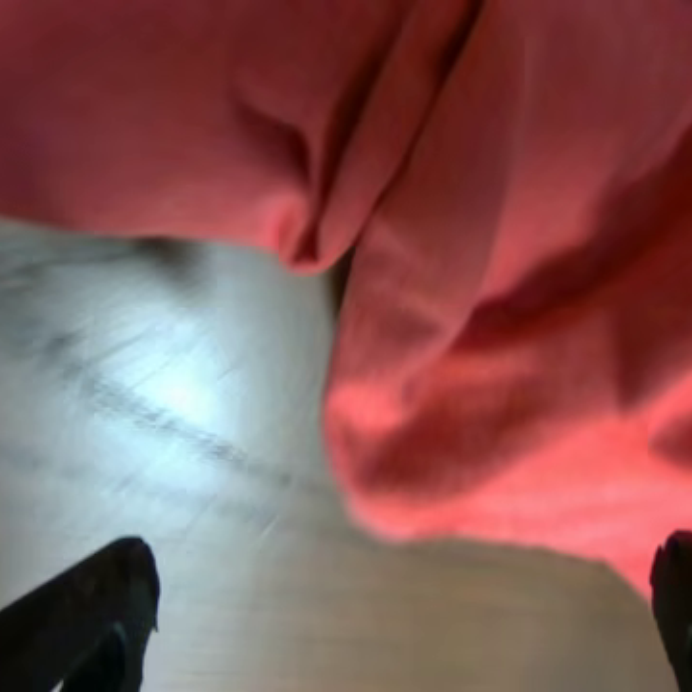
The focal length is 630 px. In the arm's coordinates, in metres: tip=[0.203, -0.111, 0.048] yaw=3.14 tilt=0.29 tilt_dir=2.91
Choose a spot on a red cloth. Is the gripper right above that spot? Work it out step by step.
Red cloth: pixel (667, 195)
Spot straight below the gripper: (341, 396)
Offset right in the picture ≈ 0.076 m
Offset up in the picture ≈ 0.037 m
Picture right, in the arm's axes = (cos(yaw), sin(yaw)) = (cos(3.14), sin(3.14)) = (-1.000, 0.002)
Picture up, in the arm's axes = (-sin(yaw), cos(yaw)) = (-0.002, -1.000)
Move = offset right * picture right + offset up * picture up = 0.076 * (-1.000, 0.002) + 0.037 * (-0.002, -1.000) = (-0.076, -0.037) m
New position = tip + move = (0.203, -0.111) + (-0.076, -0.037) = (0.127, -0.148) m
Length of the move = sqrt((-0.076)^2 + (-0.037)^2) = 0.085 m
Lined up (within 0.02 m)? 0.085 >= 0.02, so no
